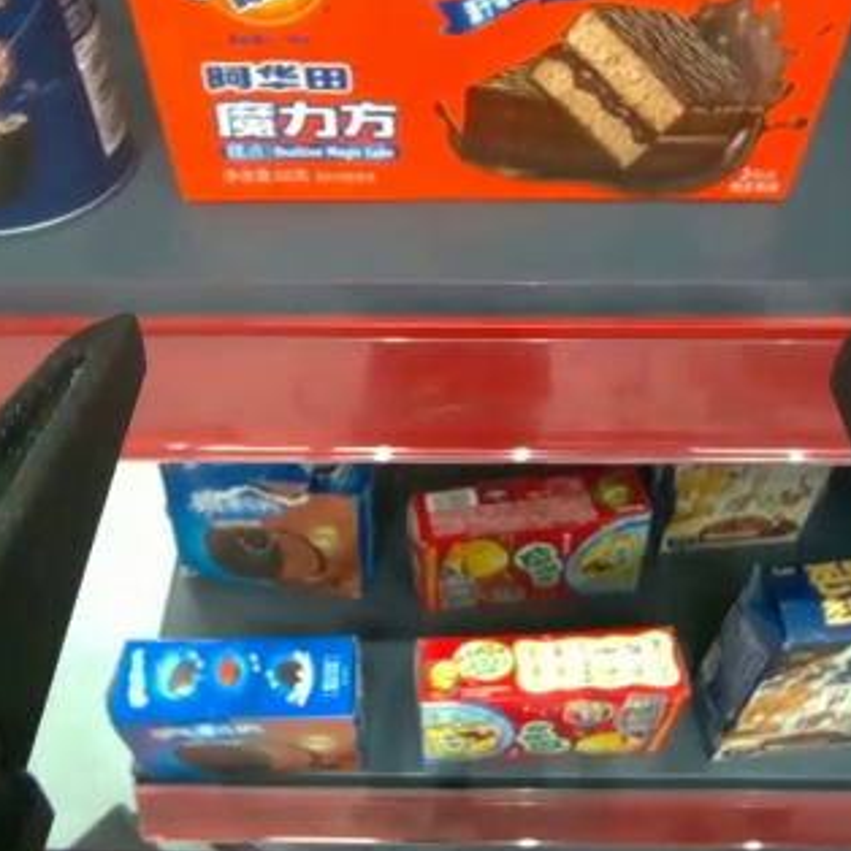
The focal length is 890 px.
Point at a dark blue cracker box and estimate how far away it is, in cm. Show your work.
Pixel: (234, 708)
Edge pixels: (109, 707), (356, 707)
Span in the image = 356 - 109 = 247 px
Actual span ~ 13.5 cm
Distance from the camera = focal length * actual span / span in the image = 890 * 13.5 / 247 = 48.6 cm
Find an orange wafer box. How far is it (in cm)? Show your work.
Pixel: (445, 52)
Edge pixels: (144, 52), (838, 52)
Span in the image = 838 - 144 = 694 px
Actual span ~ 17.3 cm
Distance from the camera = focal length * actual span / span in the image = 890 * 17.3 / 694 = 22.2 cm
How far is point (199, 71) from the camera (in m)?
0.225
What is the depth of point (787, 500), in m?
0.590
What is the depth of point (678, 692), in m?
0.495
